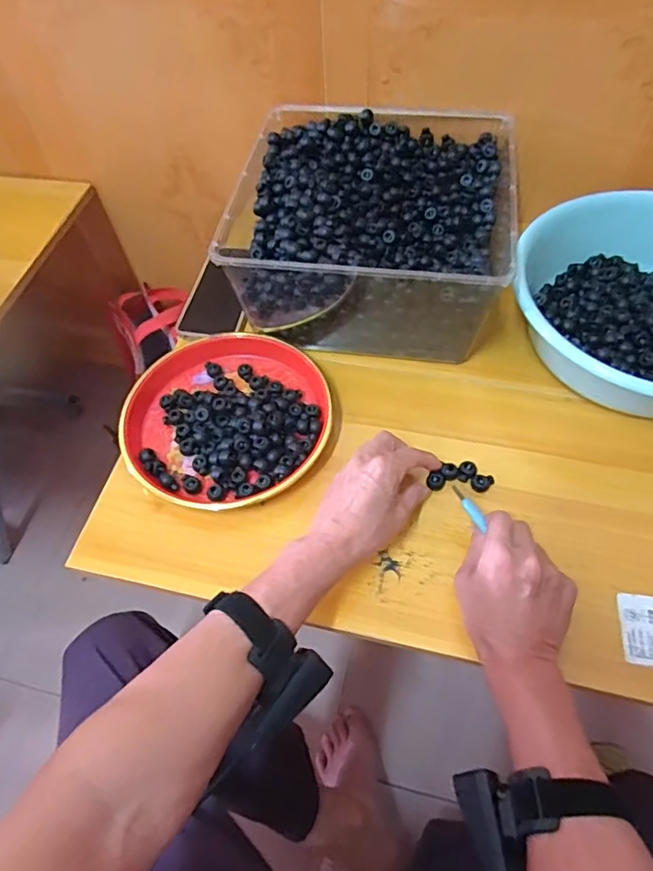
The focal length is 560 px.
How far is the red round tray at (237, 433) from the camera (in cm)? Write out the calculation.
Endpoints: (118, 423), (331, 421)
Real span ≈ 23.6 cm
Span in pixels = √((331 - 118)² + (423 - 421)²) = 213 px
Depth = focal length · real span / span in pixels = 560 · 23.6 / 213 = 62.0 cm
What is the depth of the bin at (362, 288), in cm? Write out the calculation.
Endpoints: (211, 244), (516, 244)
Real span ≈ 37.0 cm
Span in pixels = 516 - 211 = 305 px
Depth = focal length · real span / span in pixels = 560 · 37.0 / 305 = 67.9 cm
